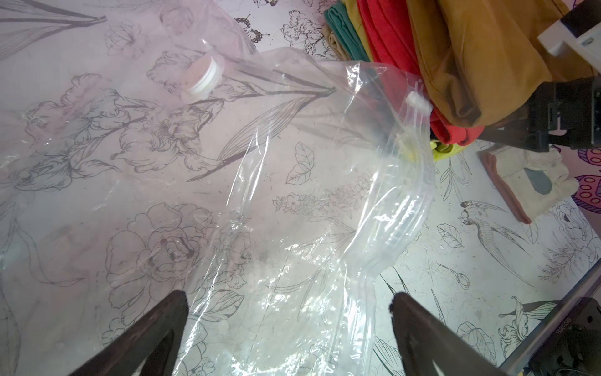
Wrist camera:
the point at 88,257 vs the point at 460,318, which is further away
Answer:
The point at 460,318
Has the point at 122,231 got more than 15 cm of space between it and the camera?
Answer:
Yes
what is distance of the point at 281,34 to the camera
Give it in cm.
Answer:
37.2 cm
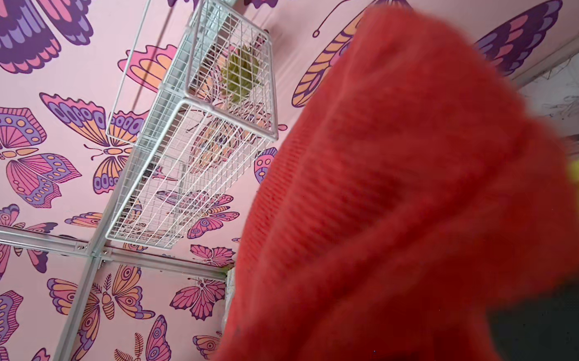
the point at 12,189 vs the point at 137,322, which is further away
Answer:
The point at 137,322
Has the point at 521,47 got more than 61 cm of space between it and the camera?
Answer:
No
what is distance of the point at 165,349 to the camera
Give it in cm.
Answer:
79.5 cm
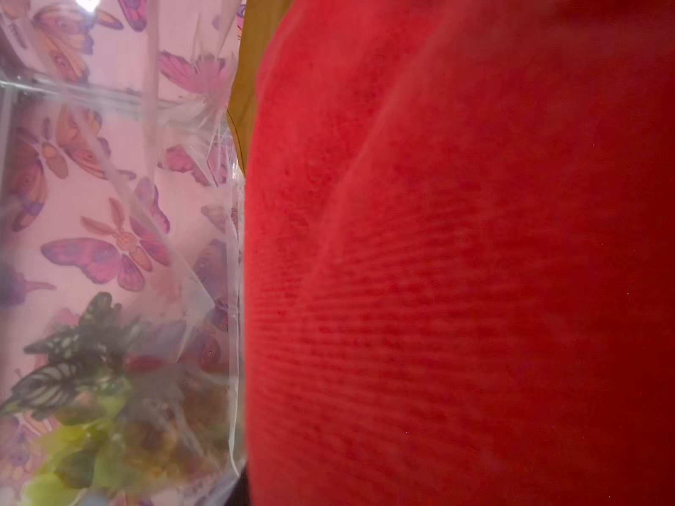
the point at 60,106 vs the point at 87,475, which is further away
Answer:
The point at 60,106
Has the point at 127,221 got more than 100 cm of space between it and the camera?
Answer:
No
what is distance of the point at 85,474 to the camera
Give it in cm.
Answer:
34.0 cm
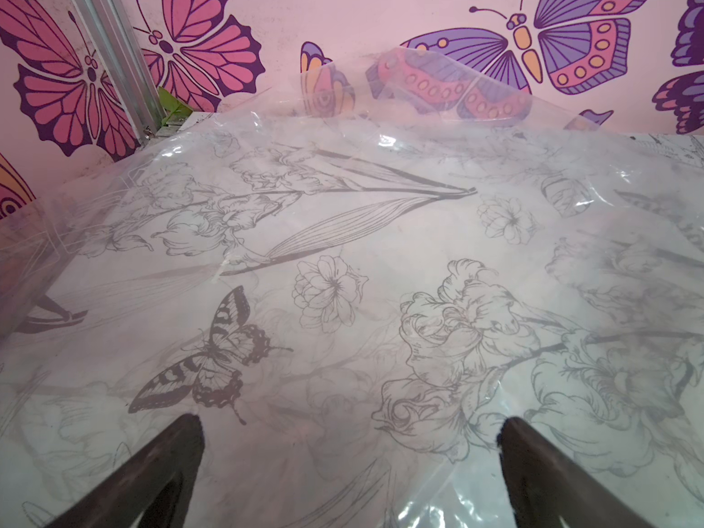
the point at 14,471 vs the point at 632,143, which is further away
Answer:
The point at 632,143
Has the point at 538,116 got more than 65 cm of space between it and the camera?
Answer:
No
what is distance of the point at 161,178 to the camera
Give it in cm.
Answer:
30.1 cm
